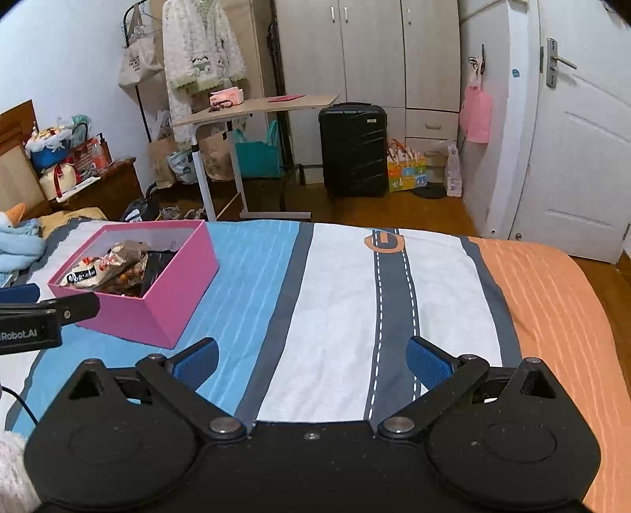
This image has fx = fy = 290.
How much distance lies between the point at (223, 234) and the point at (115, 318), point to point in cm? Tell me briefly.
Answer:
approx 32.2 cm
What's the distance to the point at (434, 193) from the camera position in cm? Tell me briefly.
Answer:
That's 164.1 cm.
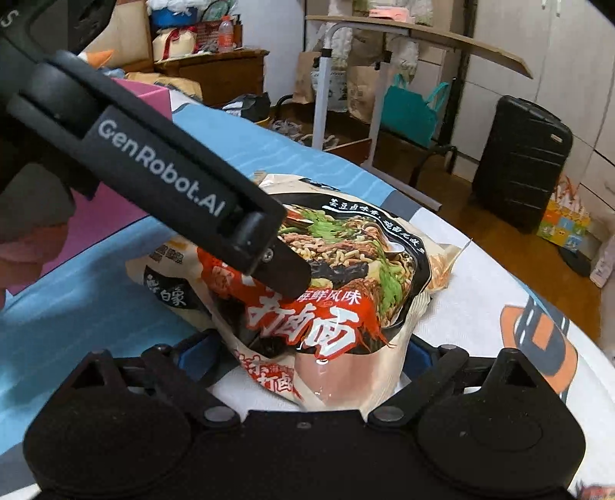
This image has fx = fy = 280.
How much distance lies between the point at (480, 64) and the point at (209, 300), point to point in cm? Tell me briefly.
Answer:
approx 144.9 cm
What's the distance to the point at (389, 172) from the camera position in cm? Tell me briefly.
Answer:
That's 115.9 cm.
